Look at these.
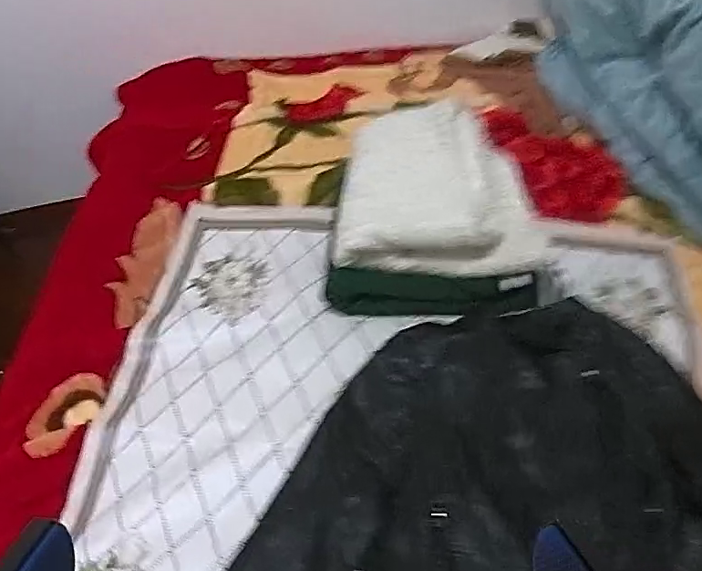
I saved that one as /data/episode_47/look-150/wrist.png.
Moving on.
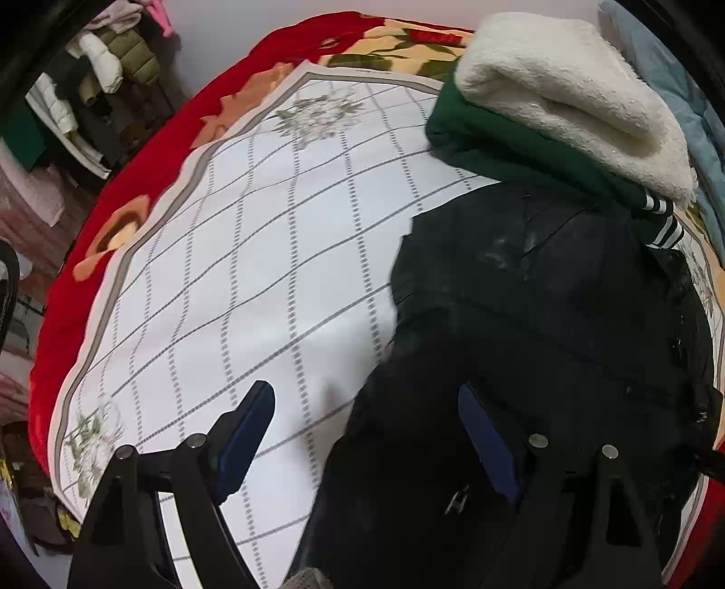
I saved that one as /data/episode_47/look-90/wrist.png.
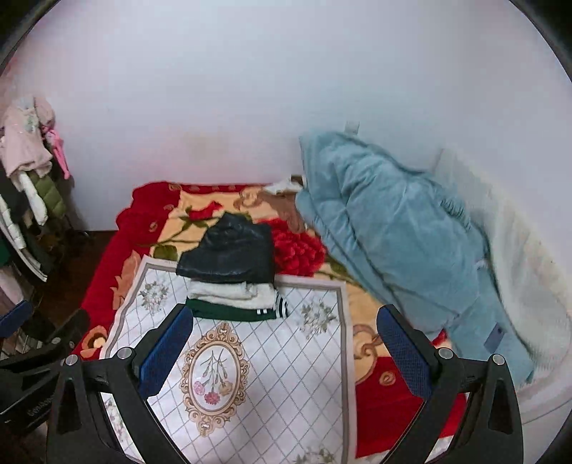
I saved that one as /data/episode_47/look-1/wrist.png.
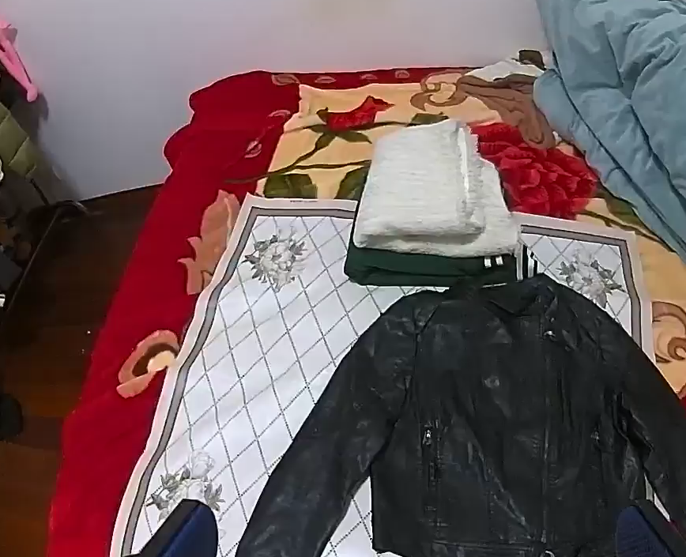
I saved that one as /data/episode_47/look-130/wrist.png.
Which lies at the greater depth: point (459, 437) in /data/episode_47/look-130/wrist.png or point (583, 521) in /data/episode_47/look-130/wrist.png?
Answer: point (459, 437) in /data/episode_47/look-130/wrist.png
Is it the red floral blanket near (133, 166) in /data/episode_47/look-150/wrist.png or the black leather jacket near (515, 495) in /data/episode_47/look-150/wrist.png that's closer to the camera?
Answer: the black leather jacket
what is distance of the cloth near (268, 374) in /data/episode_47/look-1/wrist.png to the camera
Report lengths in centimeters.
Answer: 59.8 cm
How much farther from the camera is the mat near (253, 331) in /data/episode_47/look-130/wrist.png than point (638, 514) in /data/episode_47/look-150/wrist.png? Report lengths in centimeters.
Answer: 33.0 cm
